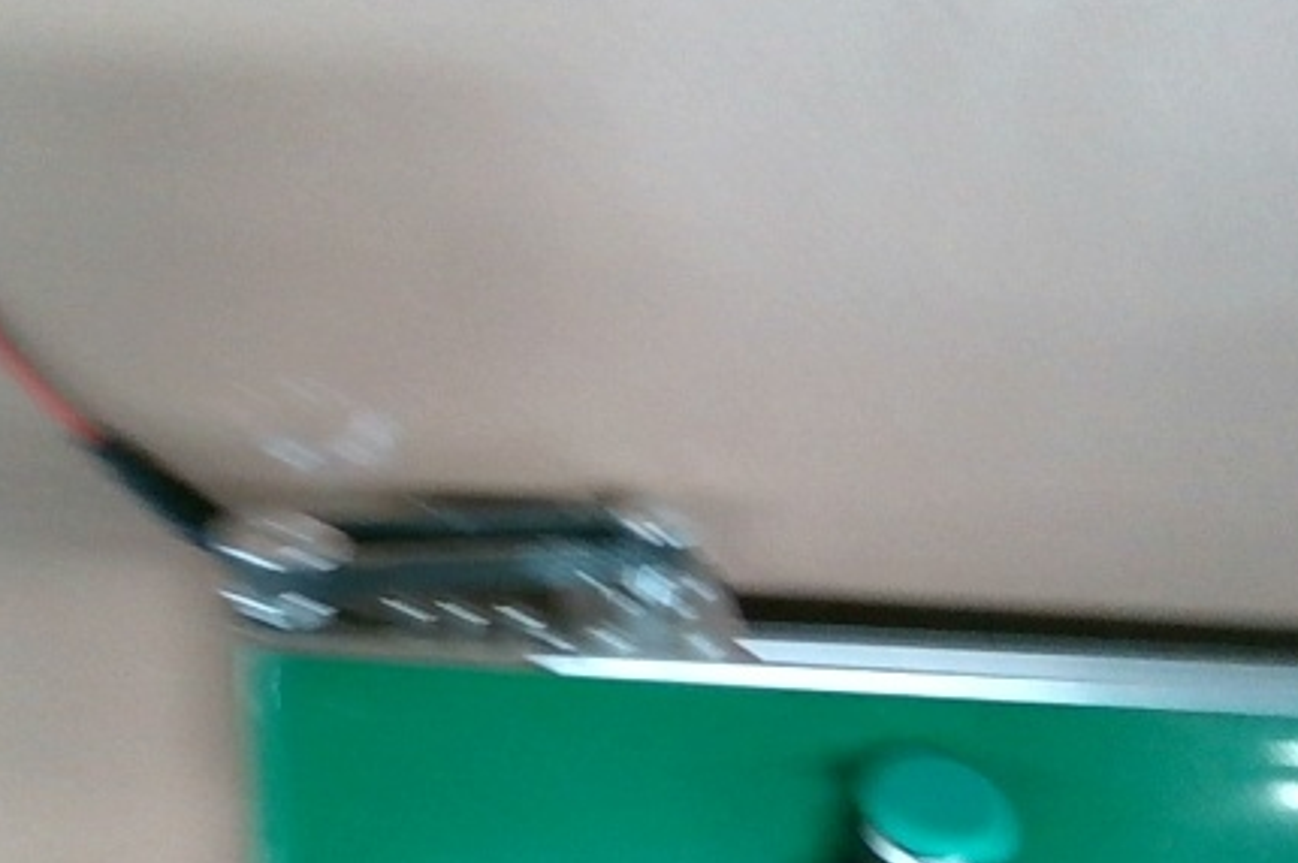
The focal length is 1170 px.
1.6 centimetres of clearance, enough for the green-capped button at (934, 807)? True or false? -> False
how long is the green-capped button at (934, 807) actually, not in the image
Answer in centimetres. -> 4.6
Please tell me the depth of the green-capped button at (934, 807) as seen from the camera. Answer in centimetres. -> 31.8
